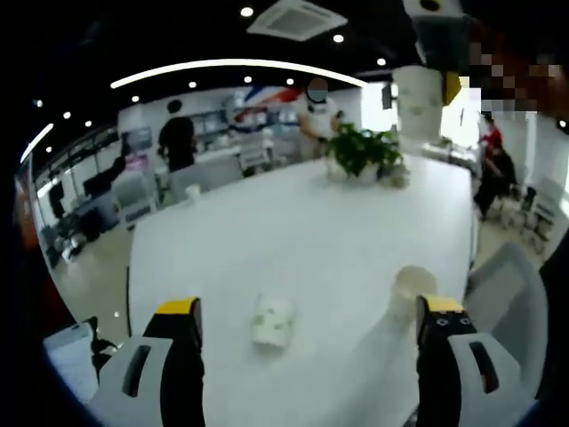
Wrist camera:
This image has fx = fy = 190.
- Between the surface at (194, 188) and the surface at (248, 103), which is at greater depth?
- the surface at (248, 103)
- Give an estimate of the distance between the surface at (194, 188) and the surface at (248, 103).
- 483.4 cm
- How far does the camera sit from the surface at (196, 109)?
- 364.0 cm
